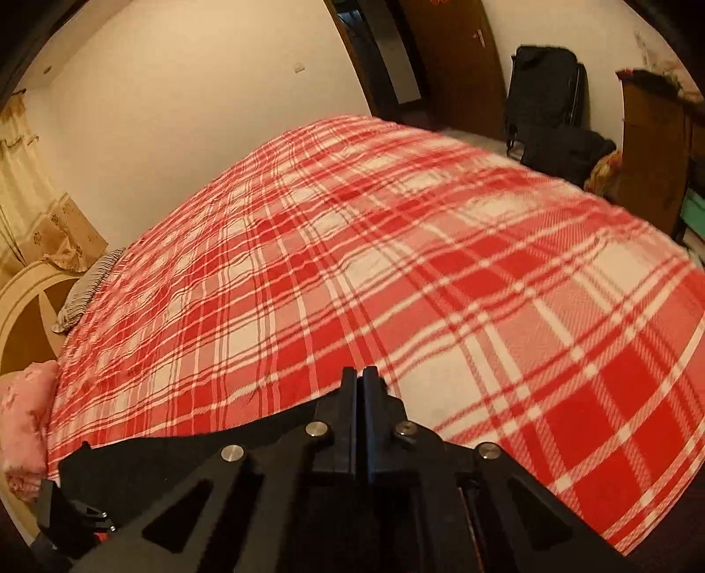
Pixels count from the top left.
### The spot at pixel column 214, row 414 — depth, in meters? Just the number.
0.234

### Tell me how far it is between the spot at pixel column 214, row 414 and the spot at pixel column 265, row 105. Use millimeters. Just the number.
2268

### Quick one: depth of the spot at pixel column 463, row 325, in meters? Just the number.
0.167

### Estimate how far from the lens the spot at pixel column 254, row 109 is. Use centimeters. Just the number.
163.5

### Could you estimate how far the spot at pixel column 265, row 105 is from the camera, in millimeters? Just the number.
1642

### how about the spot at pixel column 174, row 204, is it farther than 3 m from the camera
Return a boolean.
false

